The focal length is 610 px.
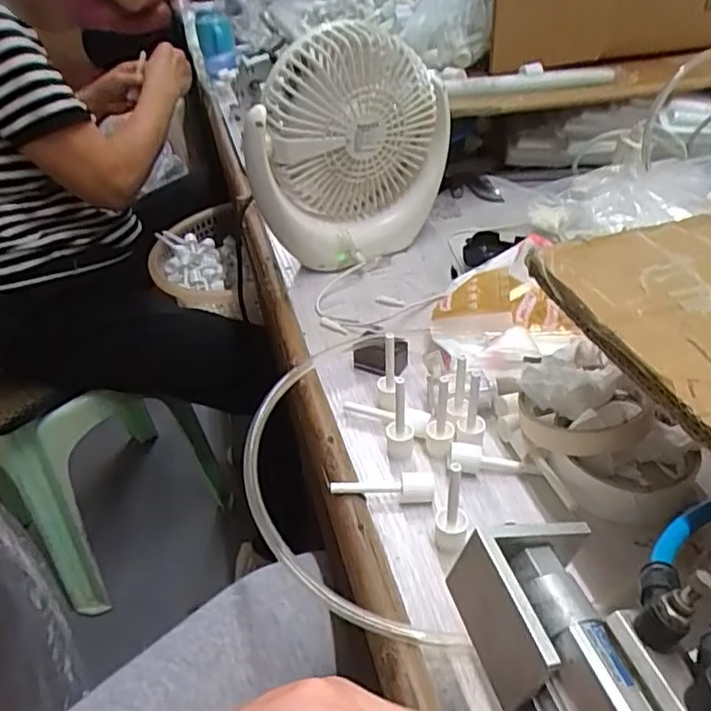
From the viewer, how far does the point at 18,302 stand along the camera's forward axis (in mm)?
832

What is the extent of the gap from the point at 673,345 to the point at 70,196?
773mm

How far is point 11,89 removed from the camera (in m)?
0.728

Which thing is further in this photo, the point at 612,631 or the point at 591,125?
the point at 591,125

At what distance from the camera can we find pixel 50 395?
902mm

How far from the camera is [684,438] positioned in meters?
0.367

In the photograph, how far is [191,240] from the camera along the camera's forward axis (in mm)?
1052

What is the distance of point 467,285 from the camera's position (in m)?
0.481

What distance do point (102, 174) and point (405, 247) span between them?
39.2cm

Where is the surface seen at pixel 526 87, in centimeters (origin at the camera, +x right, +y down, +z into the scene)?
(19.0, -29.7, 66.6)

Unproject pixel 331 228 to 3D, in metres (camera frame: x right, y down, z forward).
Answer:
(-0.023, -0.126, 0.603)

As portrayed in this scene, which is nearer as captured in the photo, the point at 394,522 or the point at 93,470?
the point at 394,522

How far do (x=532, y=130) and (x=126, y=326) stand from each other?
2.039ft

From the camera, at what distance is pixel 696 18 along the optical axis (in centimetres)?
77.3

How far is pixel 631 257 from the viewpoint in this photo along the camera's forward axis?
0.349 metres

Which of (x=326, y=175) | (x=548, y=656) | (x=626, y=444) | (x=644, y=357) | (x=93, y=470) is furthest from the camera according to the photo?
(x=93, y=470)

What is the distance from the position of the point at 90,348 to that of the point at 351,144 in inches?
20.94

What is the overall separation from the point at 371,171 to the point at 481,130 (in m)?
0.338

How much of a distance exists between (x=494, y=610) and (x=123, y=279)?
78.9 centimetres

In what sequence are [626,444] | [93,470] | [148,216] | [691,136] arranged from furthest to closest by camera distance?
[93,470], [148,216], [691,136], [626,444]

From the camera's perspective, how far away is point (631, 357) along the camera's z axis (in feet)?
0.921

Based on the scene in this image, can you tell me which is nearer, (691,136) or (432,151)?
(432,151)

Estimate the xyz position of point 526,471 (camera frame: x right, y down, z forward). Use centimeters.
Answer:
(11.3, 7.7, 39.6)
